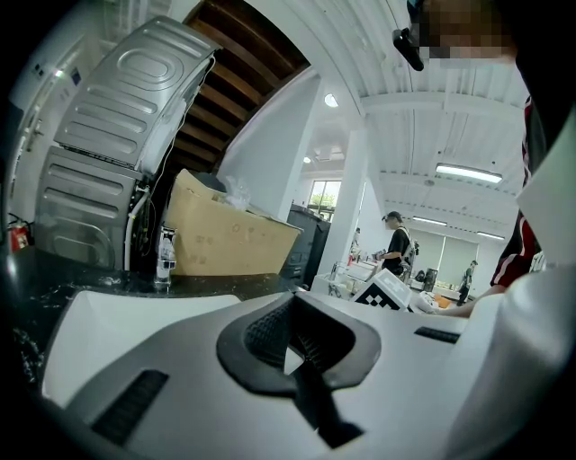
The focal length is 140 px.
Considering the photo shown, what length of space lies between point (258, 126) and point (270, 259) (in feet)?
5.573

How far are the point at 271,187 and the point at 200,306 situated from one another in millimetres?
893

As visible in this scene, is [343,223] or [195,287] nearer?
[195,287]

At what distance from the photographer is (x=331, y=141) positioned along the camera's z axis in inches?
107.65

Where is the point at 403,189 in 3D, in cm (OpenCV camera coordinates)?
(302.4, -101.8, 290.4)

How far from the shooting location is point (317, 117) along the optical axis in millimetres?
1010

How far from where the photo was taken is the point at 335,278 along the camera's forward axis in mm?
1120

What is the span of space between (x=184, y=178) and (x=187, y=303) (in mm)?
706

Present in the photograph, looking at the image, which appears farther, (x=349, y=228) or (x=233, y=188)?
(x=349, y=228)

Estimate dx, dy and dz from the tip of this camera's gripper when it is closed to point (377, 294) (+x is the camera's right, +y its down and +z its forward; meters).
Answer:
(0.122, 0.046, 0.058)

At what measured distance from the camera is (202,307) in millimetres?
292

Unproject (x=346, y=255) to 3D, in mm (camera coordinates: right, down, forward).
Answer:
(654, 326, 1483)

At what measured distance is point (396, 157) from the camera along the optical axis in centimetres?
202.9

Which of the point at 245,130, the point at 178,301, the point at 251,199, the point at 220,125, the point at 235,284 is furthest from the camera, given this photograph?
the point at 245,130

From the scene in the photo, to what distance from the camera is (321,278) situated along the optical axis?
986 millimetres

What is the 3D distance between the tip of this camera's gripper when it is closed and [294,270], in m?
1.249

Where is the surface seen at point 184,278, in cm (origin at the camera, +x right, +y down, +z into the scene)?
(-34.7, 16.8, 36.8)

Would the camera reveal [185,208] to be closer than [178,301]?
No

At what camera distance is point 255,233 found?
525 mm

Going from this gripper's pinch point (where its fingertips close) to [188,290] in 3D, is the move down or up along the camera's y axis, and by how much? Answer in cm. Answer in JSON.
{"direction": "down", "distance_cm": 13.2}

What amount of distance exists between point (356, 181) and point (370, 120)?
1.056m

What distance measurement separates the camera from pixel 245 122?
1416 mm

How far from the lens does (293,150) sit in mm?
946

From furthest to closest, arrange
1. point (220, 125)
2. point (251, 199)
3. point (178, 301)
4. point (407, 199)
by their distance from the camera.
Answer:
point (407, 199) > point (220, 125) > point (251, 199) > point (178, 301)

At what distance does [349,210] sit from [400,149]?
1734 millimetres

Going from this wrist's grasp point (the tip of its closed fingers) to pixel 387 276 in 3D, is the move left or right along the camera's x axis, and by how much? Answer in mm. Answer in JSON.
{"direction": "right", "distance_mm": 160}

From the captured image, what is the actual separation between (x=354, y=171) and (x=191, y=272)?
5.948 ft
